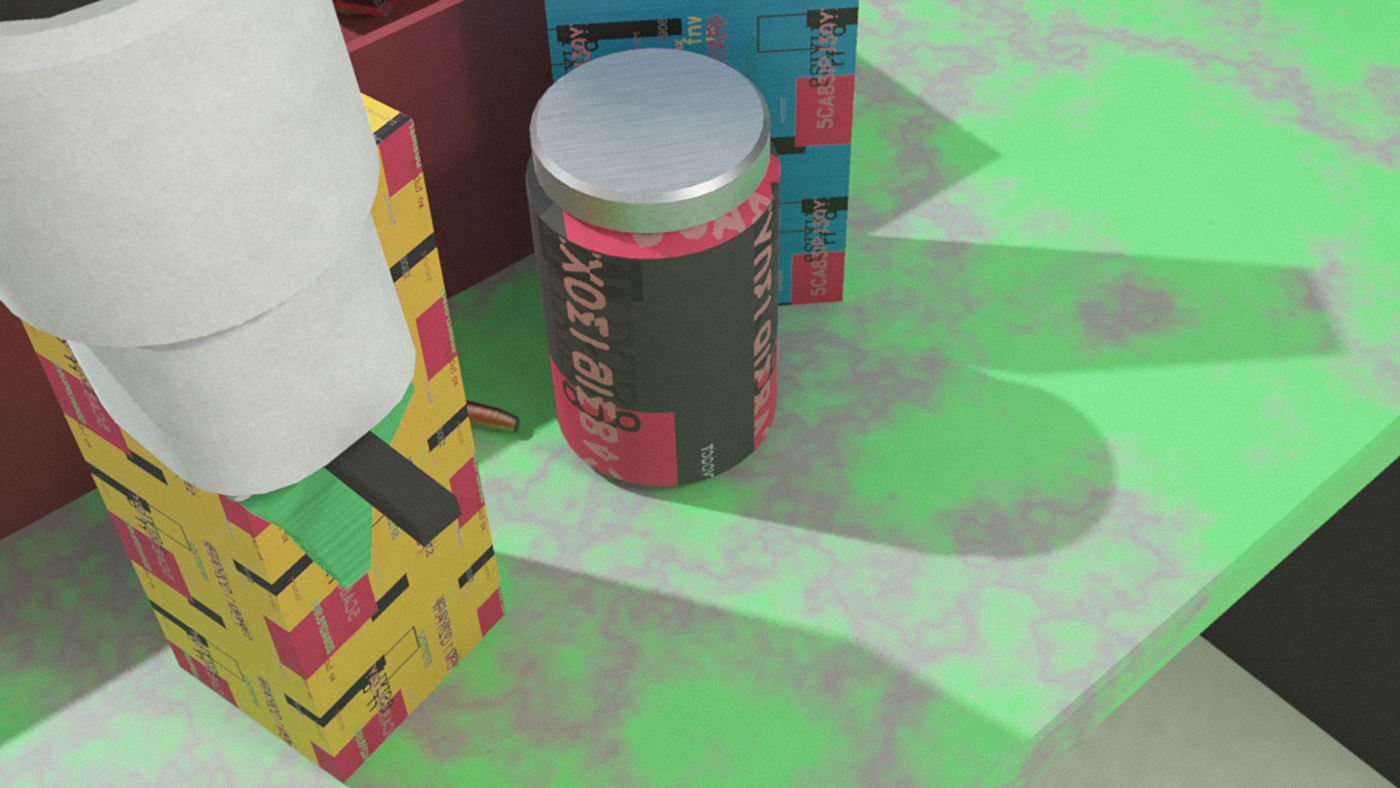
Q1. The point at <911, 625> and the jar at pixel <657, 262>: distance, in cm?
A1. 14 cm

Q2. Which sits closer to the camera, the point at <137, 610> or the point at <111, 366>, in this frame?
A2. The point at <111, 366>

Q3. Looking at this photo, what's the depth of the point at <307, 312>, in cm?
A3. 26 cm

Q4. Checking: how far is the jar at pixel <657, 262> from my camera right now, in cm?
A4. 49 cm

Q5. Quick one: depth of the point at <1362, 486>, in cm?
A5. 59 cm

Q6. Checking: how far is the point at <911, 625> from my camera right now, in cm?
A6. 53 cm

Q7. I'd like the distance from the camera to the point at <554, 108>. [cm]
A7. 50 cm

